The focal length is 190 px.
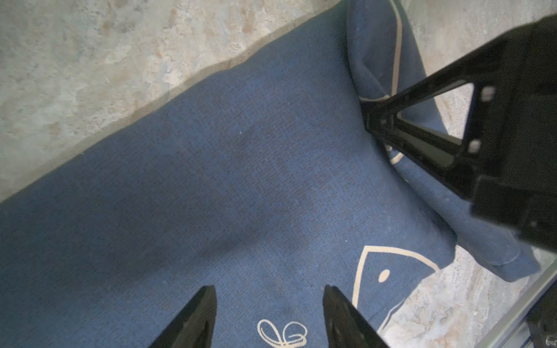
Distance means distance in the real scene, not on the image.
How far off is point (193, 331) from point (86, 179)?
0.338ft

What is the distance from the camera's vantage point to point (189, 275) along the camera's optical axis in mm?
126

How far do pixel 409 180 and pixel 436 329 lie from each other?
168 mm

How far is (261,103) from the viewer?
0.131 m

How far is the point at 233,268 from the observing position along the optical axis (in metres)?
0.132

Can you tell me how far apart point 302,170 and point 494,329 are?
0.309 m

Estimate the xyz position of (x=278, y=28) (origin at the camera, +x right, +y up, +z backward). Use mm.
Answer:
(4, 102, -141)

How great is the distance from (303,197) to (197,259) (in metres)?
0.080

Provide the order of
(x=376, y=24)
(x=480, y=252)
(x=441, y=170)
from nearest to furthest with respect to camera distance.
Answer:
(x=441, y=170) → (x=376, y=24) → (x=480, y=252)

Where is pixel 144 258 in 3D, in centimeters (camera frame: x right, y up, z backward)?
(-7.9, -4.6, -12.0)

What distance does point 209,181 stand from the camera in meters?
0.127

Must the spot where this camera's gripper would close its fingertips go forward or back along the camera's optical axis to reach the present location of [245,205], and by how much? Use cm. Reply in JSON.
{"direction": "forward", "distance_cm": 3.7}

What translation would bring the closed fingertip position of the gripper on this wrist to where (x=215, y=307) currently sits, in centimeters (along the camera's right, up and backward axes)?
(-2.9, -1.1, -0.3)

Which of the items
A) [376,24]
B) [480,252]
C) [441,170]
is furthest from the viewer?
[480,252]

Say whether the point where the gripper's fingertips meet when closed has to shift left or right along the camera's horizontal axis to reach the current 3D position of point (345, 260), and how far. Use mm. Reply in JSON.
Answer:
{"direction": "right", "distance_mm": 55}

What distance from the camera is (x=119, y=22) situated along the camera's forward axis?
11.6 centimetres

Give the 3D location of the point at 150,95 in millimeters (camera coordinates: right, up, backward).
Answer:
(-77, 49, -122)

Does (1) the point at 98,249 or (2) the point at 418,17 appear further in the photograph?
(2) the point at 418,17

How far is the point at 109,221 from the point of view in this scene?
116mm

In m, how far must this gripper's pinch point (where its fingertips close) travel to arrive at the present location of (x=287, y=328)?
0.073

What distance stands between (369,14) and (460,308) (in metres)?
0.287

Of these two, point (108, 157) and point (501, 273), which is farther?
point (501, 273)

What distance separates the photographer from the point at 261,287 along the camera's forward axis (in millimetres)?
137

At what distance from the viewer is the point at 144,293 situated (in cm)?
12.0

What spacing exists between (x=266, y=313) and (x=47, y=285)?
131mm

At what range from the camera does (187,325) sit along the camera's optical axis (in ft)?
0.219

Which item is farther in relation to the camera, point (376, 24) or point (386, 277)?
point (386, 277)
